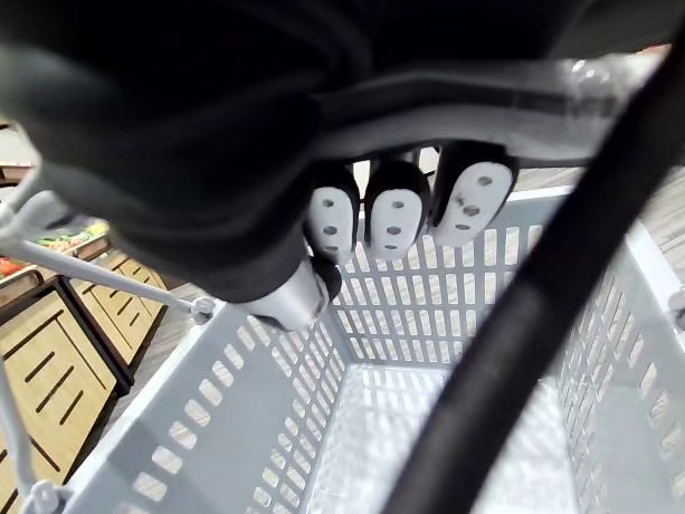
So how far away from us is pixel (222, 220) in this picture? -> It's 2.4 inches away.
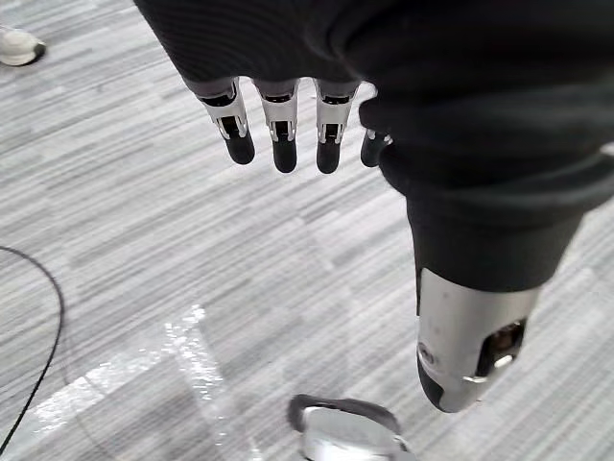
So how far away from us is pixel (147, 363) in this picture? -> It's 19.8 inches away.
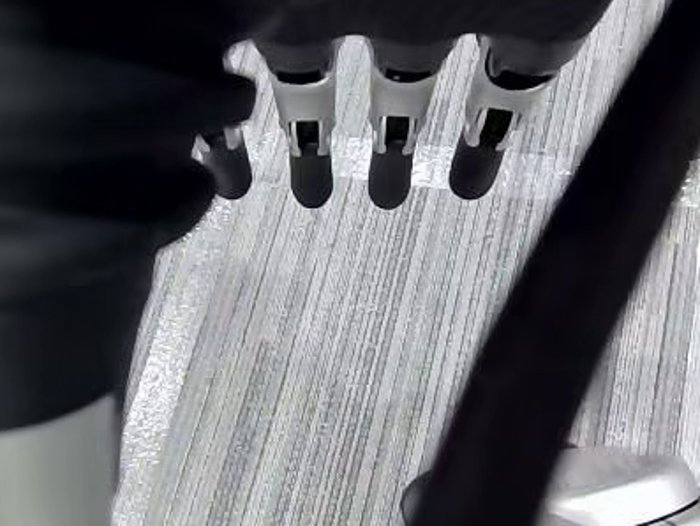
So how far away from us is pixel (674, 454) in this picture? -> It's 20.2 inches away.
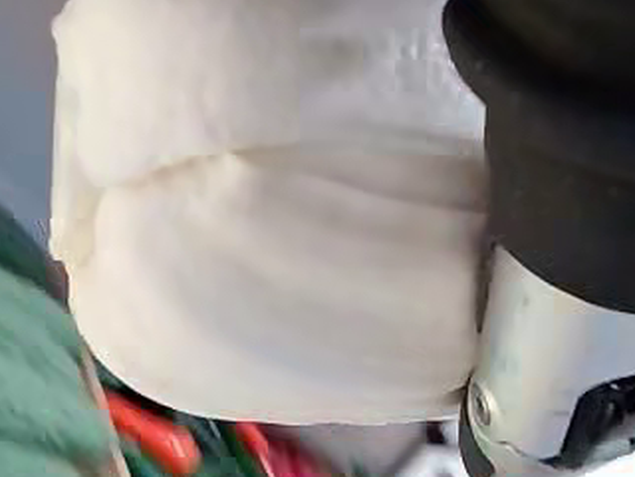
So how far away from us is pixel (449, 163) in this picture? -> It's 4.4 inches away.
